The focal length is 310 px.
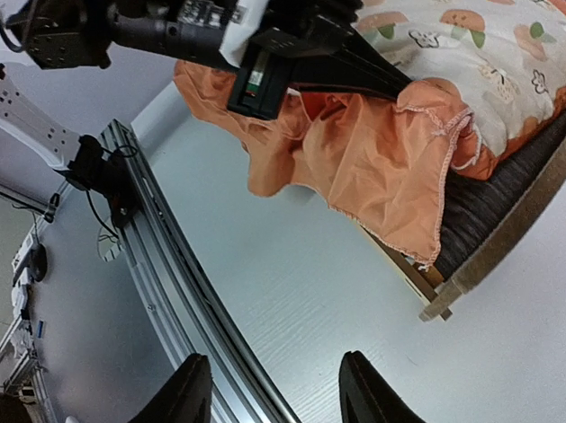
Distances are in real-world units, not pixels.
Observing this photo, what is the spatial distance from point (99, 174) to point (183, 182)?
0.168 m

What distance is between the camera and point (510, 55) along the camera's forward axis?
17.6 centimetres

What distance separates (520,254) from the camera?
0.280m

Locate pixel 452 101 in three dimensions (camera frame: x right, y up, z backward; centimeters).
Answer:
(9.2, 6.0, -14.3)

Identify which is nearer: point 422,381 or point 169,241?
point 422,381

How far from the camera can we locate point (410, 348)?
0.980 ft

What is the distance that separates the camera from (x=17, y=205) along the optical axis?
0.583 m

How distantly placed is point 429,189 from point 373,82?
70mm

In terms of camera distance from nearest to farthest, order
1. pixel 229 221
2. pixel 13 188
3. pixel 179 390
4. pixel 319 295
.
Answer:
1. pixel 179 390
2. pixel 319 295
3. pixel 229 221
4. pixel 13 188

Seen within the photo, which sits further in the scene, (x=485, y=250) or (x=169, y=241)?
(x=169, y=241)

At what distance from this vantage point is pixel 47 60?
0.172 m

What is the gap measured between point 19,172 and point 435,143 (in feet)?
2.718

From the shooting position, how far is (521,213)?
85mm

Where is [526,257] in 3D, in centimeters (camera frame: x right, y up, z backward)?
(27.9, -5.2, -27.5)

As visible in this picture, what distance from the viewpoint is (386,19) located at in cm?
22.7

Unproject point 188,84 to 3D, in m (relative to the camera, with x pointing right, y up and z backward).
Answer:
(-0.135, 0.183, -0.406)

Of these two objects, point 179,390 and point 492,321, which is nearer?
point 179,390

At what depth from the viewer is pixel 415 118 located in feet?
0.520

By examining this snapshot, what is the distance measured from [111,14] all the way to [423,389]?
1.445ft

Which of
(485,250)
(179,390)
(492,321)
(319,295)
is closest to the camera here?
(179,390)

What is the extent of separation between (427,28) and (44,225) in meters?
0.915

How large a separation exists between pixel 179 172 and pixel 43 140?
248 mm

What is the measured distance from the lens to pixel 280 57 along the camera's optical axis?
14.8 centimetres
